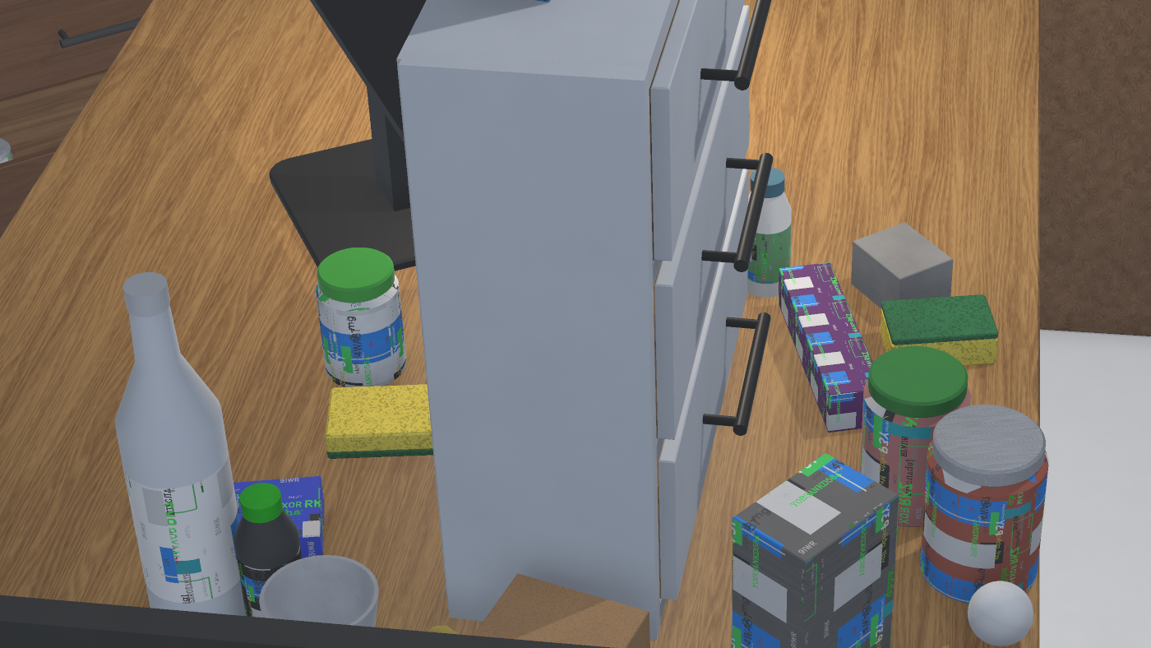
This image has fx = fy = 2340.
Looking through the camera, the spot at pixel 721,391 is about 1.92 meters away.
The box seen at 899,266 lies at a distance from the jar seen at 983,501 of about 0.39 meters.
Along the camera's viewing axis, the ball seen at 1000,613 is 1.69 meters out.
